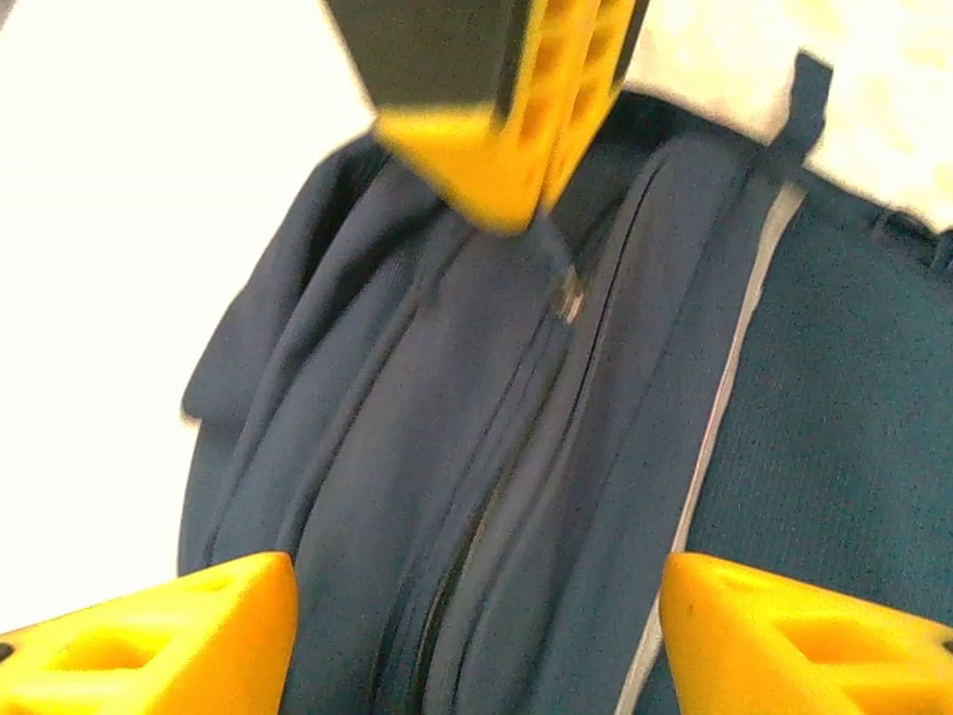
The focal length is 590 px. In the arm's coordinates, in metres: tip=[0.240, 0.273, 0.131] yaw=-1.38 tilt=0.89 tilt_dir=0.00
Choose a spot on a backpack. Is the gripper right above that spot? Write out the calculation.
Backpack: pixel (478, 425)
Where the gripper would land: (436, 597)
Error right in the picture ≈ 0.010 m
Error up in the picture ≈ 0.042 m
Picture right, in the arm's axes = (cos(yaw), sin(yaw)) = (cos(-1.38), sin(-1.38)) = (0.190, -0.982)
Picture up, in the arm's axes = (-sin(yaw), cos(yaw)) = (0.982, 0.190)
Move = error right × picture right + error up × picture up = 0.010 × (0.190, -0.982) + 0.042 × (0.982, 0.190) = (0.043, -0.002) m
New position = tip + move = (0.240, 0.273) + (0.043, -0.002) = (0.283, 0.271) m
Distance to move = √(0.043² + (-0.002)²) = 0.043 m
Lined up (within 0.02 m)? 0.043 ≥ 0.02, so no
